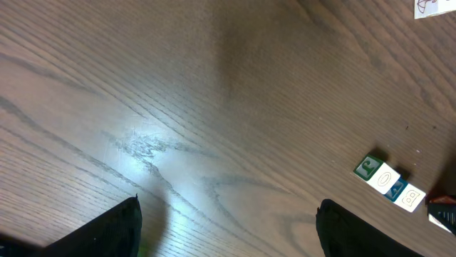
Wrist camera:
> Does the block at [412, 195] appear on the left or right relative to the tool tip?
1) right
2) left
1) right
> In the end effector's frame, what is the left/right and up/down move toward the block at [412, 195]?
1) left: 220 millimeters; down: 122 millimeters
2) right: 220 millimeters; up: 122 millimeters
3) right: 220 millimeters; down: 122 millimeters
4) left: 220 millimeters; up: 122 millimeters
3) right: 220 millimeters; down: 122 millimeters
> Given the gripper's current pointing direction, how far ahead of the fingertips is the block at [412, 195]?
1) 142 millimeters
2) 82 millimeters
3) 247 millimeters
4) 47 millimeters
1) 142 millimeters
